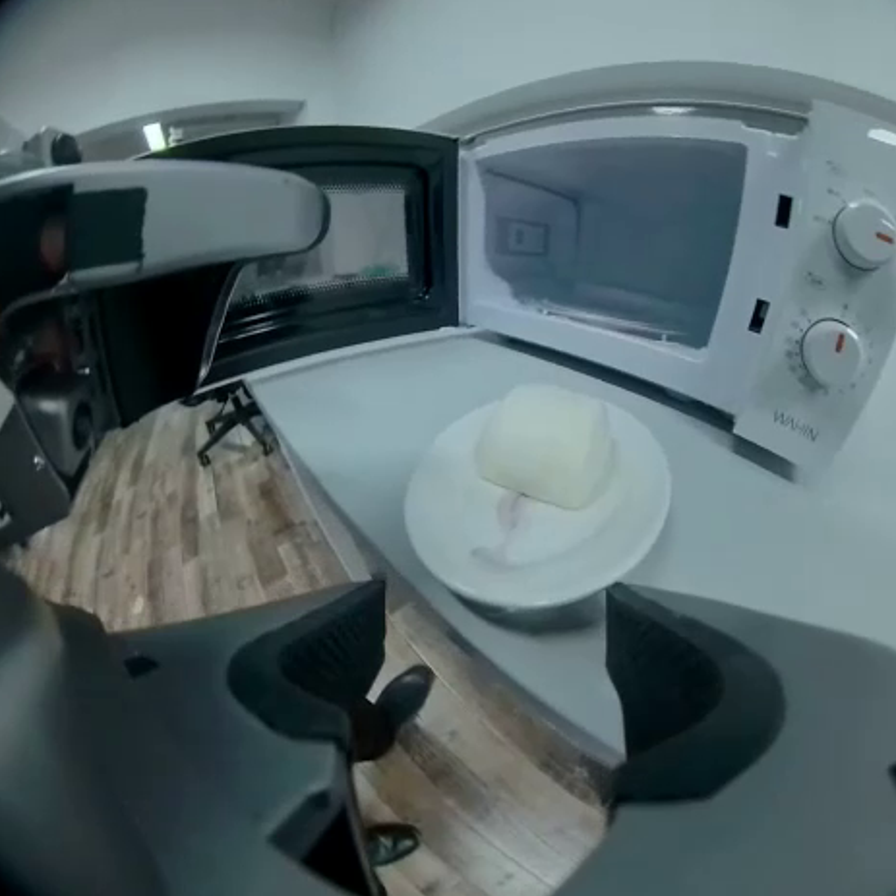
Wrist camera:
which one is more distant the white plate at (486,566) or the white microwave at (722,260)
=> white microwave
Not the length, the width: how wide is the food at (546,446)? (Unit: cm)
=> 5.9
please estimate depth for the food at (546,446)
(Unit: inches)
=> 4.8
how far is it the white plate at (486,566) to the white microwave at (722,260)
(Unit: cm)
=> 51.1
